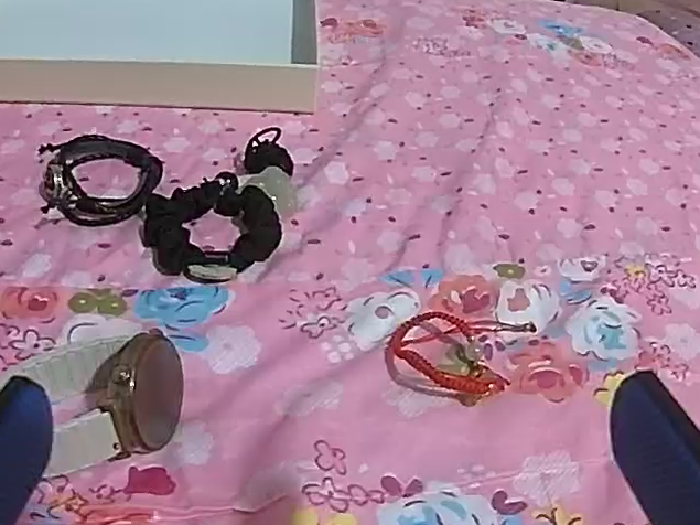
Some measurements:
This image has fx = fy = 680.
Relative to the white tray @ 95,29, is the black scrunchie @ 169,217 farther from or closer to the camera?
Closer
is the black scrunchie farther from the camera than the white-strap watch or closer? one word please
Farther
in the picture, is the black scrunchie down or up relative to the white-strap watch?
Up
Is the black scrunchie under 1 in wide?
No
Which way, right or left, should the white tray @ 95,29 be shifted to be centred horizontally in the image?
Right
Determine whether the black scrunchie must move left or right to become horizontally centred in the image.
Right
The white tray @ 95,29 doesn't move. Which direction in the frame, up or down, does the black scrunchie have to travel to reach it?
Up
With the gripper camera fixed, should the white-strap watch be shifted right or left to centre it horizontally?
Right
